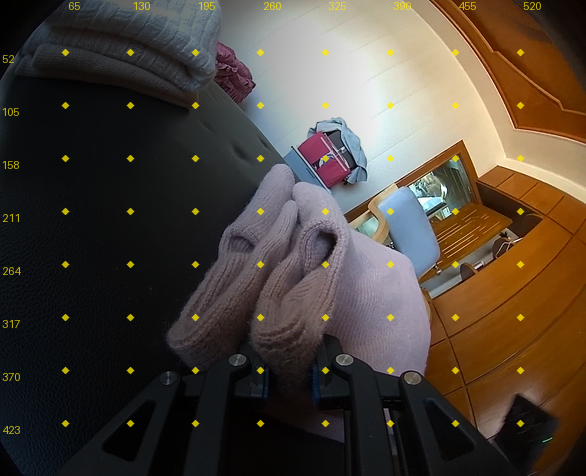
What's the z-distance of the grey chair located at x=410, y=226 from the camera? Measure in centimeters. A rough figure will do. The camera sees the grey chair located at x=410, y=226 at a depth of 94cm.
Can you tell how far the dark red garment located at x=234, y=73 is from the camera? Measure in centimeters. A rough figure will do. From the viewpoint of this photo, the dark red garment located at x=234, y=73 is 106cm away.
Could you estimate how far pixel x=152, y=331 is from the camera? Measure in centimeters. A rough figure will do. The distance from the camera to pixel x=152, y=331 is 8cm.
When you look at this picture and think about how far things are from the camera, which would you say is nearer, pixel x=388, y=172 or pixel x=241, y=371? Looking at pixel x=388, y=172 and pixel x=241, y=371, the camera sits closer to pixel x=241, y=371.
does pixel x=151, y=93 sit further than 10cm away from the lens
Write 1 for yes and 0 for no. 1
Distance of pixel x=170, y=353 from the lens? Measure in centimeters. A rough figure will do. From the viewpoint of this photo, pixel x=170, y=353 is 8cm away.
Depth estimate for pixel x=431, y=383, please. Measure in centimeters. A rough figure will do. The distance from the camera to pixel x=431, y=383 is 93cm.
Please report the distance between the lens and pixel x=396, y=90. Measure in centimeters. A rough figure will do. The range from the camera to pixel x=396, y=90 is 172cm.
